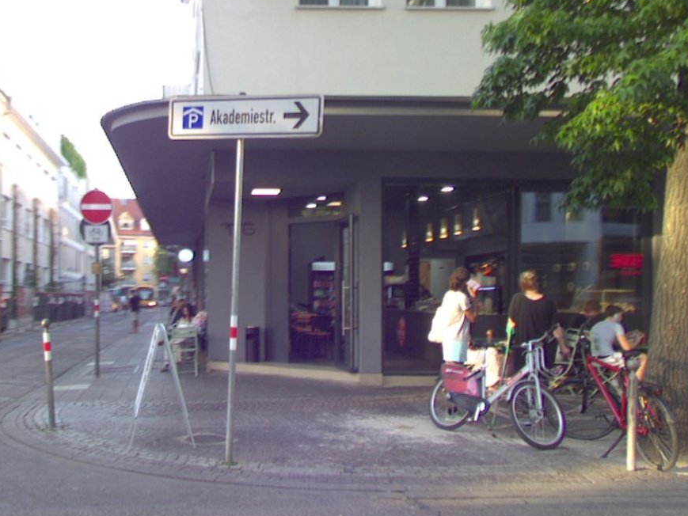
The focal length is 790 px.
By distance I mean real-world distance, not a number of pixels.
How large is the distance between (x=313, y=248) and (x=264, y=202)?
6.71 metres

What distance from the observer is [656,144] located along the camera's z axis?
827cm

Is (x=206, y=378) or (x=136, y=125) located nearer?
(x=136, y=125)

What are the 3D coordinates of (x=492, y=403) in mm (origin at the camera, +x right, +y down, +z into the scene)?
(1453, 1428, 8373)

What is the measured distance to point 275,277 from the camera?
13.8m

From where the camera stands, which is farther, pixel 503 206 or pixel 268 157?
pixel 503 206

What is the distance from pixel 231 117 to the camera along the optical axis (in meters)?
6.90

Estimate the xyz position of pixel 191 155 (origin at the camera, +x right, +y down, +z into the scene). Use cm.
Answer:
(-238, -156, 1216)

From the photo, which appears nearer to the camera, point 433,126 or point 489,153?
point 433,126

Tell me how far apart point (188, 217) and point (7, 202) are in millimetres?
32340

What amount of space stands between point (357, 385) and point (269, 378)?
1426 millimetres

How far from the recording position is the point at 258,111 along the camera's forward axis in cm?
685

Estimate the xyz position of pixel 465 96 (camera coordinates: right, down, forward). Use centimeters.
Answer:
(135, -182, 969)

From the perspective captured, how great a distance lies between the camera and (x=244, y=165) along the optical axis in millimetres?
11682

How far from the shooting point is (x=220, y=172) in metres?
11.6

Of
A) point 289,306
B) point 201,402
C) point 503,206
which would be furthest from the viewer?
point 503,206

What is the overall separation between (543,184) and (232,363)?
5.59m

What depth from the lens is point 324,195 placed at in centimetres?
1322

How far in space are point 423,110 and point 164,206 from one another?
10254mm

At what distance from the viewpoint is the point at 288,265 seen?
13606 millimetres

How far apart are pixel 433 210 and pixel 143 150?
9.78 metres

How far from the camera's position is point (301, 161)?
11.9 meters

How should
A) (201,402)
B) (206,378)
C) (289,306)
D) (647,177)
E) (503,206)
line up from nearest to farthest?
(647,177)
(201,402)
(206,378)
(289,306)
(503,206)
